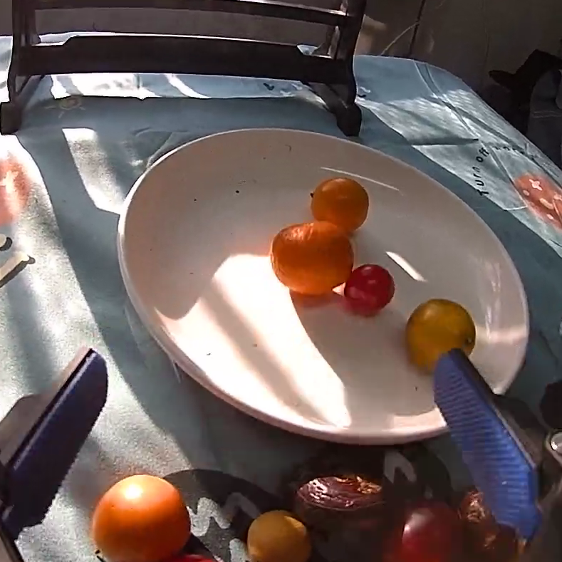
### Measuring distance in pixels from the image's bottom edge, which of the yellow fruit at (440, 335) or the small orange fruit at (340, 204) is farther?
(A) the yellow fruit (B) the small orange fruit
(B) the small orange fruit

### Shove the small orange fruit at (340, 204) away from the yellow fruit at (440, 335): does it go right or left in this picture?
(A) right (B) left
(B) left

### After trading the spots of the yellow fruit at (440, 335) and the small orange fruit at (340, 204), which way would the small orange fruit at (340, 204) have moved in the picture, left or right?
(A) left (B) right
(B) right

